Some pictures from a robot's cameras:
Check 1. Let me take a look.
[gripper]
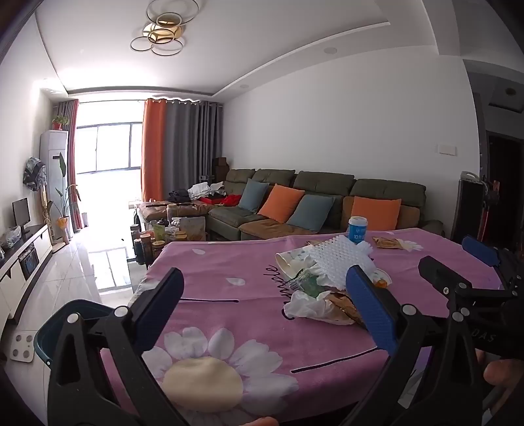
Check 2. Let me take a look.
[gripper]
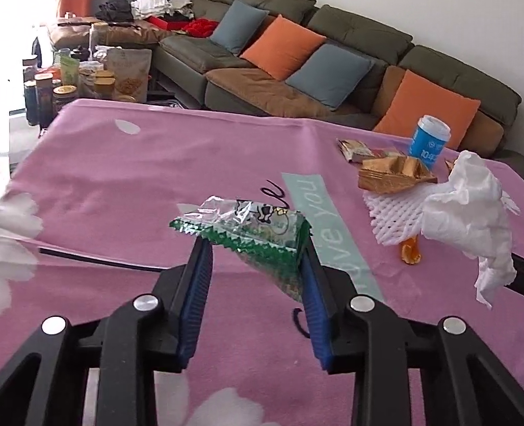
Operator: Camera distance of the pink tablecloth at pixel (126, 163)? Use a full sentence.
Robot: In camera coordinates, the pink tablecloth at pixel (126, 163) has a depth of 0.29 metres.
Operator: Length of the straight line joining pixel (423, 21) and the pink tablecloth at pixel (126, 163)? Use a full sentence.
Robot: The segment joining pixel (423, 21) and the pink tablecloth at pixel (126, 163) has a length of 1.94 metres.
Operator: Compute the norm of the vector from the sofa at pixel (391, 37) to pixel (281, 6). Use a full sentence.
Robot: The distance of the sofa at pixel (391, 37) from pixel (281, 6) is about 0.90 metres.
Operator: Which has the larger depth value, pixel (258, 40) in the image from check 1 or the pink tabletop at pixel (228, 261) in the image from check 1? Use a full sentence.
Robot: For pixel (258, 40) in the image from check 1 versus the pink tabletop at pixel (228, 261) in the image from check 1, the deeper object is pixel (258, 40) in the image from check 1.
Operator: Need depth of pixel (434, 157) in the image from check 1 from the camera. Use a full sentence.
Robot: The estimated depth of pixel (434, 157) in the image from check 1 from the camera is 1.27 metres.
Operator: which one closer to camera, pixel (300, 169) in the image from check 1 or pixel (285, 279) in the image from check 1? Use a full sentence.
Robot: Of pixel (300, 169) in the image from check 1 and pixel (285, 279) in the image from check 1, the one in front from the camera's view is pixel (285, 279) in the image from check 1.
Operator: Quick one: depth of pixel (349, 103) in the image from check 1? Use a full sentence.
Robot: In camera coordinates, pixel (349, 103) in the image from check 1 has a depth of 1.85 metres.
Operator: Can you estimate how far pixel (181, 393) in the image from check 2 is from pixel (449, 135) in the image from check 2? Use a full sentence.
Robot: The 3D distance between pixel (449, 135) in the image from check 2 and pixel (181, 393) in the image from check 2 comes to 0.50 metres.
